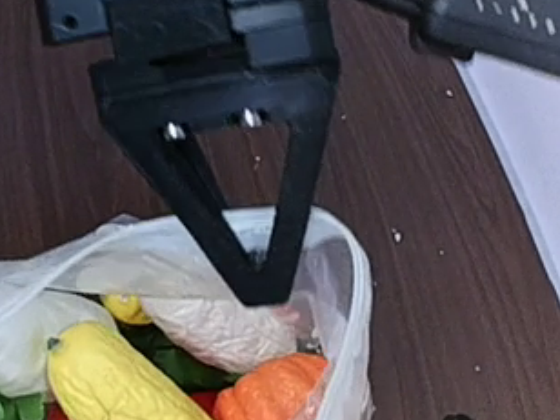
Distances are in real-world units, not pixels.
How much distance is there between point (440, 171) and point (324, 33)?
1.615 ft

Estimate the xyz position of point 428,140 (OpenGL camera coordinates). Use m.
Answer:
(0.151, 0.068, -0.615)

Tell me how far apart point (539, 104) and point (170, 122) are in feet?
1.890

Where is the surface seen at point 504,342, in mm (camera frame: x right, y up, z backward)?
(206, -124, -536)

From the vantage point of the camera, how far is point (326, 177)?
1.778 ft

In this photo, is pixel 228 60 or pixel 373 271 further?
pixel 373 271

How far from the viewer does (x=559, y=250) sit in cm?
62.1

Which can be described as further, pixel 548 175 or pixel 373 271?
pixel 548 175

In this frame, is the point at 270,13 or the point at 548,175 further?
the point at 548,175

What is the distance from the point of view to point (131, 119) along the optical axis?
158 mm

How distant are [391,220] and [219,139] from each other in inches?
6.70

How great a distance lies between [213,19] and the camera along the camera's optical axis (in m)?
0.126

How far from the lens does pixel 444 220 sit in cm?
57.4

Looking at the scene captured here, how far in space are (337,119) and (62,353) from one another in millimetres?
387

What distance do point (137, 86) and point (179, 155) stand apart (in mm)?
25

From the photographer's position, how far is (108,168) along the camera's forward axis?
46.5cm

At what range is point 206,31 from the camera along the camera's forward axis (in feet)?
0.419

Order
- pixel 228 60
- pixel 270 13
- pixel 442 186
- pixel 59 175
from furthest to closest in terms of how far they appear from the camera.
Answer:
pixel 442 186 > pixel 59 175 > pixel 228 60 > pixel 270 13

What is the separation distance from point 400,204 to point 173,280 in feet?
1.224

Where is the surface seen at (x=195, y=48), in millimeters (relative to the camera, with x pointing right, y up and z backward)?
(-18, 35, -130)

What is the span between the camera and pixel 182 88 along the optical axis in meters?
0.155

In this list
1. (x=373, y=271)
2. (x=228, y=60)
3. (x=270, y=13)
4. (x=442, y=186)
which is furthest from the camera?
(x=442, y=186)

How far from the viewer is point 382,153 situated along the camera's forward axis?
1.906ft
